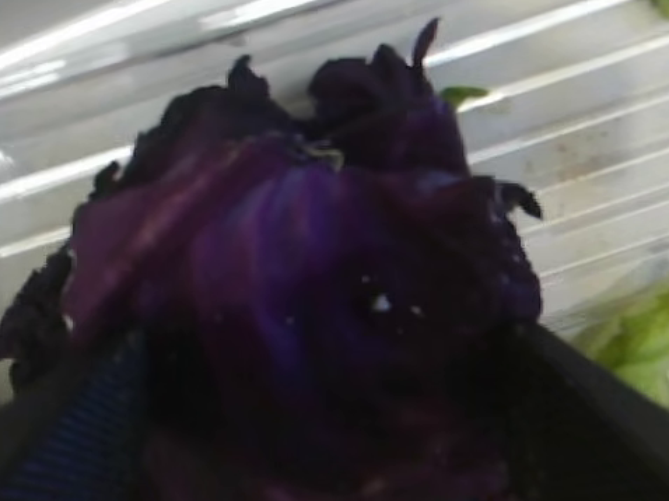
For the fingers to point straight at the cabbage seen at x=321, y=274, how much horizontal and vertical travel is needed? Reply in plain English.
0.1 cm left and 2.3 cm up to line up with the cabbage seen at x=321, y=274.
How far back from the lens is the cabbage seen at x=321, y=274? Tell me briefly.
Close to 10.6 cm.
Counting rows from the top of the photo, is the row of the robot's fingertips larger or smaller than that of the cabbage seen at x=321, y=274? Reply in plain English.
The row number is larger for the robot's fingertips.
